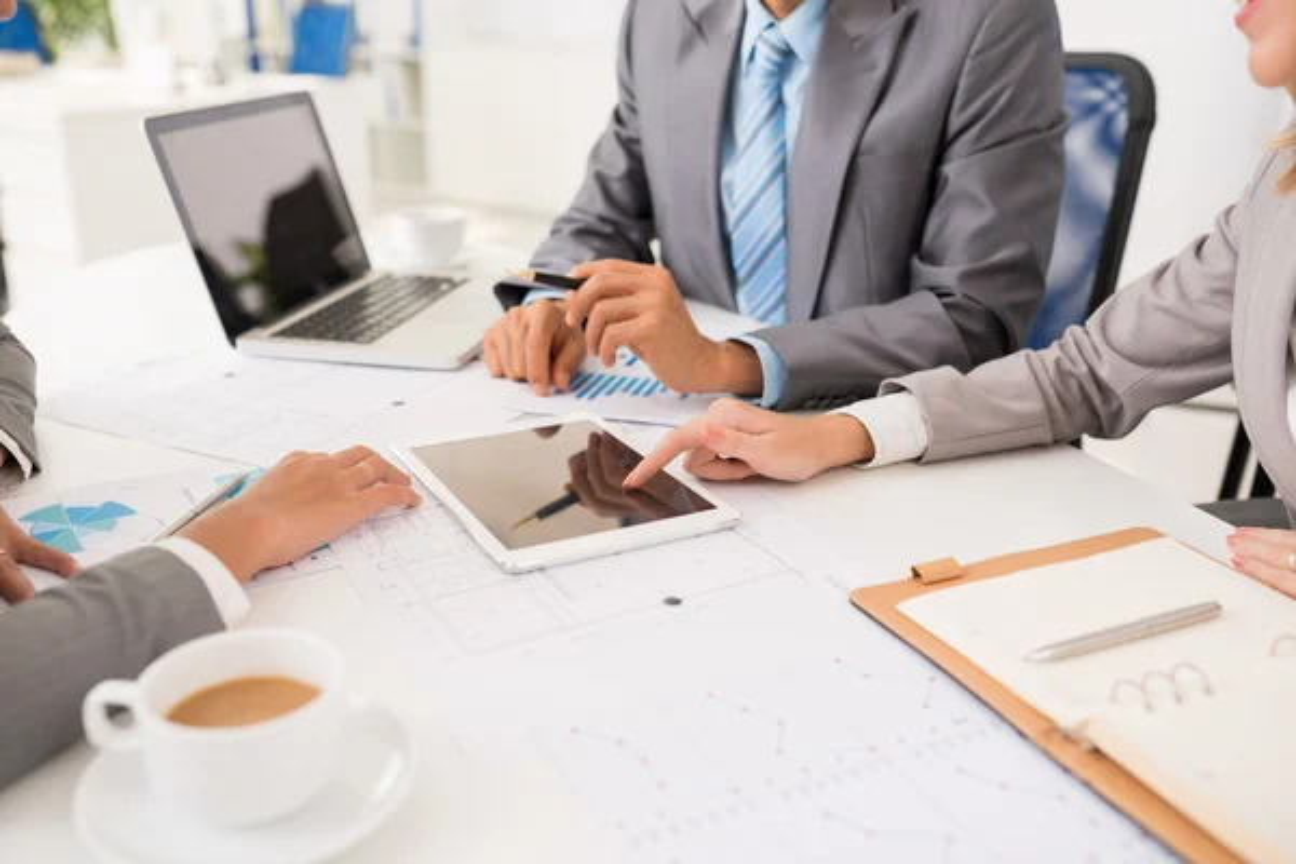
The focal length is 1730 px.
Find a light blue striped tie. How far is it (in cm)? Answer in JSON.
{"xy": [761, 189], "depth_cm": 158.5}
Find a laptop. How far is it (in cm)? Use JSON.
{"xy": [301, 245], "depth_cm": 161.2}
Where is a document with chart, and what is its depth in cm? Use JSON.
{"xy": [633, 383], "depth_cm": 145.8}
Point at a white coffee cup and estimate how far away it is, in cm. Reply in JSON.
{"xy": [232, 750], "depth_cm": 88.2}
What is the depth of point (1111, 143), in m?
1.69
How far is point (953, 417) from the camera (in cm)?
128.9
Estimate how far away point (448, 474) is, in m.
1.24
